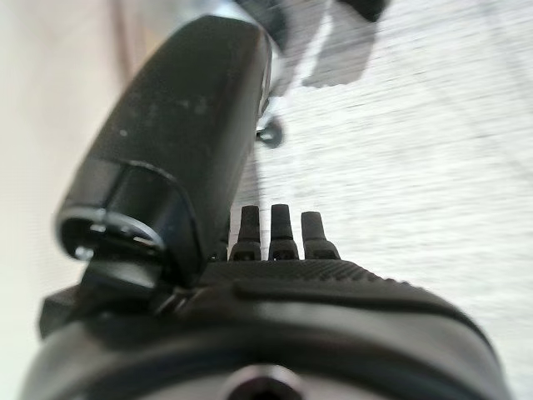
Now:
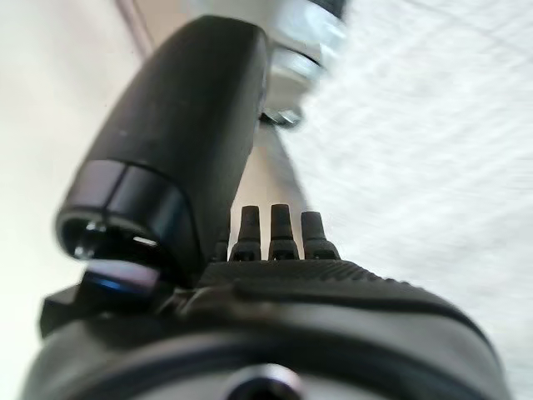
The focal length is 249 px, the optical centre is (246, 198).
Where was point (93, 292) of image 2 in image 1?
on the gripper
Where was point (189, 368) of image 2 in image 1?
on the gripper
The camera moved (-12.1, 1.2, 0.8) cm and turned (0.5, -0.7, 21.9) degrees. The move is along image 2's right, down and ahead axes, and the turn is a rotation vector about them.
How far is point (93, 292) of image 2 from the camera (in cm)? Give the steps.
Match in image 1: it moves with the camera, so can't triangulate
Depth by eye ≈ 5.0 cm
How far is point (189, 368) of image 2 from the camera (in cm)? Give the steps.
Match in image 1: it moves with the camera, so can't triangulate
Depth by eye ≈ 4.7 cm
